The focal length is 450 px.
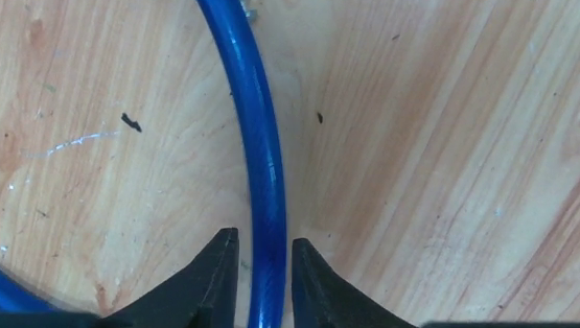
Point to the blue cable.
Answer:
[259, 141]

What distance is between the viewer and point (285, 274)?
16.5 cm

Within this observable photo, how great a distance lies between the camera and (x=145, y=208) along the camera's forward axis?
17.1 cm

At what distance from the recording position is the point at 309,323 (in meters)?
0.109

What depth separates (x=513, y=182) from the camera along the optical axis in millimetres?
148

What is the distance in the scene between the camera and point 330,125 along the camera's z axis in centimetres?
15.3

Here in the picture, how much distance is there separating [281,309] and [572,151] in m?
0.106

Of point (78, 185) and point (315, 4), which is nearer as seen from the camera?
point (315, 4)

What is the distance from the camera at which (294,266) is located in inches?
5.72

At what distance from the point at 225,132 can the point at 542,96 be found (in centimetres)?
10.2

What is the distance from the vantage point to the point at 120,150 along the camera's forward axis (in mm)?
168

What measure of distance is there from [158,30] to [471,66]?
0.103 m

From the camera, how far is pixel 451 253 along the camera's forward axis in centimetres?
15.5

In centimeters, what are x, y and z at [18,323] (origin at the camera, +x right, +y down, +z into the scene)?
(-2.3, 1.4, 3.6)

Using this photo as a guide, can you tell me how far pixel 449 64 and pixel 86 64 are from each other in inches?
4.95

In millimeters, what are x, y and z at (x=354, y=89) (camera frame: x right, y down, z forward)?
(21, -24, 150)
